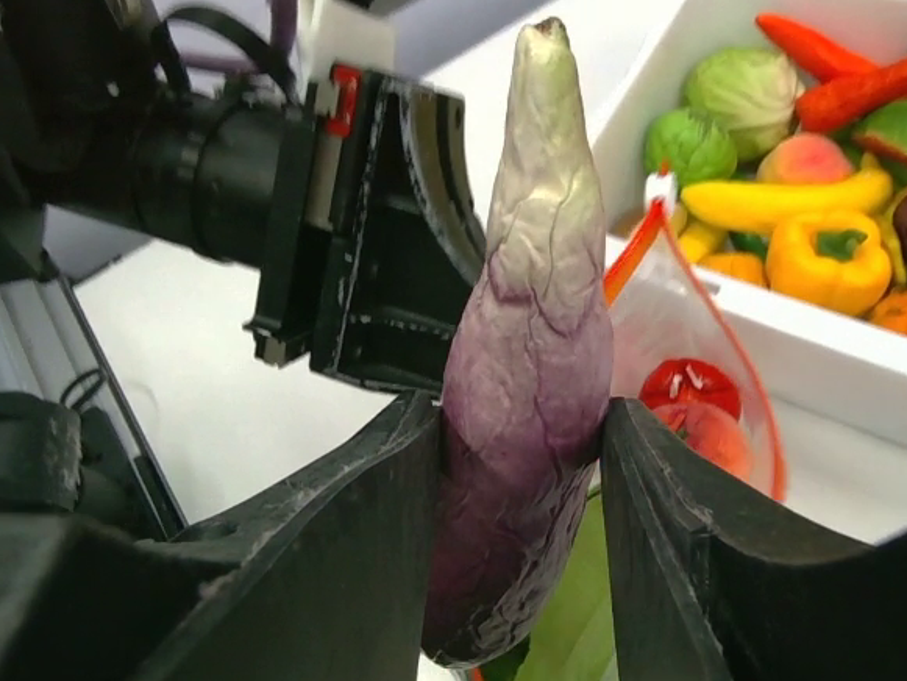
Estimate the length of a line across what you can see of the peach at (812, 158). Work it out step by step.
Physical span ≈ 6.0 cm
Endpoints: (764, 158), (846, 158)
Apparent span = 846 - 764 = 82 px
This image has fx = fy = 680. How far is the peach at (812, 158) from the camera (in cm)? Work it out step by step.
Depth = focal length · physical span / apparent span = 680 · 6.0 / 82 = 49.8 cm
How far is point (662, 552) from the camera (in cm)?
7.4
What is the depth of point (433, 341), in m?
0.232
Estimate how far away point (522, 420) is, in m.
0.125
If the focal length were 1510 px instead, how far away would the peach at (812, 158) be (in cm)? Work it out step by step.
Depth = focal length · physical span / apparent span = 1510 · 6.0 / 82 = 110.5 cm
